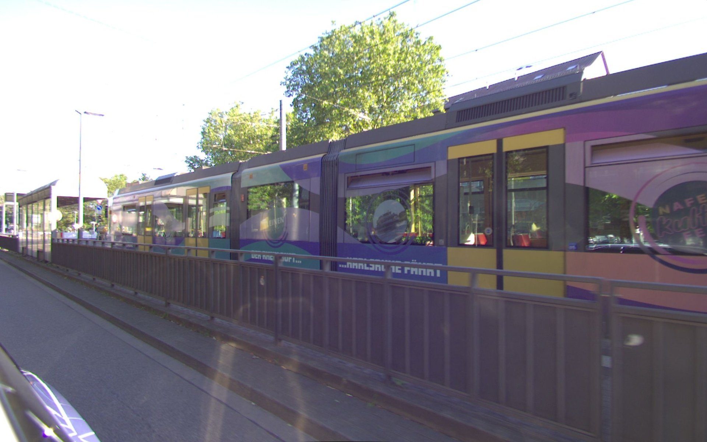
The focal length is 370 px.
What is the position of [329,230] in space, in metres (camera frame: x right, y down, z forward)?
(-0.36, 0.20, 7.04)

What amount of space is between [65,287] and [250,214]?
4.40 metres

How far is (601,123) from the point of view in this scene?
4141mm

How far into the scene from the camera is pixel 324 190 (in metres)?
7.11

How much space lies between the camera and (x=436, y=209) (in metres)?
5.51

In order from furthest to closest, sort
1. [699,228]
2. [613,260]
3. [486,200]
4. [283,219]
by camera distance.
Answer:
[283,219] → [486,200] → [613,260] → [699,228]

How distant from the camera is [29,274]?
1138cm

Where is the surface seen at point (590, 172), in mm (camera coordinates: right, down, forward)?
(2758, -525, 4183)

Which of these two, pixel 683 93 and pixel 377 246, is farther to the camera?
pixel 377 246

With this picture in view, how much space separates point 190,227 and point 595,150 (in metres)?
10.1

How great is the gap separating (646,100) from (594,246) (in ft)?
5.20

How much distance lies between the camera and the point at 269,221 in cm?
835

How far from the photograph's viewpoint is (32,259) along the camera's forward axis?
548 inches

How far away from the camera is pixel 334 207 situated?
7.21m

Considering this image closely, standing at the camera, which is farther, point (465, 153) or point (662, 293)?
point (465, 153)

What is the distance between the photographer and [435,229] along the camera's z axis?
18.0ft

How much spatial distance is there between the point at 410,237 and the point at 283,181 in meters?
3.51

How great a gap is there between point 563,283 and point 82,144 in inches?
472

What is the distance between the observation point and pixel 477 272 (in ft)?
16.5

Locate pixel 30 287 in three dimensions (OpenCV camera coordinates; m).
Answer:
(-7.98, 1.65, 9.24)

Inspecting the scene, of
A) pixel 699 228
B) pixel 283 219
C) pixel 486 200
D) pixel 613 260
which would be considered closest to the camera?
pixel 699 228

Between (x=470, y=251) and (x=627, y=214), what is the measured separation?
5.90 feet

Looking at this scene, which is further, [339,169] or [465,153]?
[339,169]
